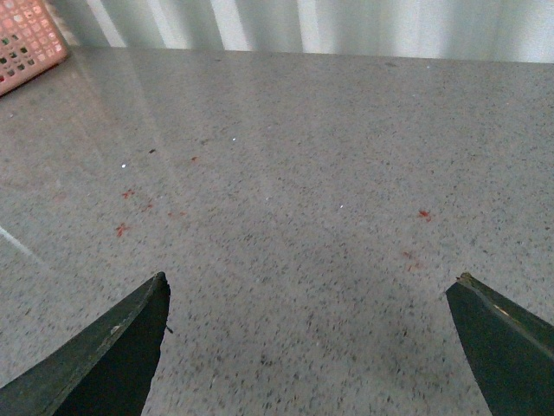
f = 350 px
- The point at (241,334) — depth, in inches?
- 9.2 in
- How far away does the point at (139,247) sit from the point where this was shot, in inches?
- 12.2 in
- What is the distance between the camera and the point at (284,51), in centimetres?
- 57.7 cm
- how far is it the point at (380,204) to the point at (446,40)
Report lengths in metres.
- 0.297 m
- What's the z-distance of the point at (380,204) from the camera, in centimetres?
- 29.9 cm
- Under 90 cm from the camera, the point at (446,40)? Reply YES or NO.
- YES
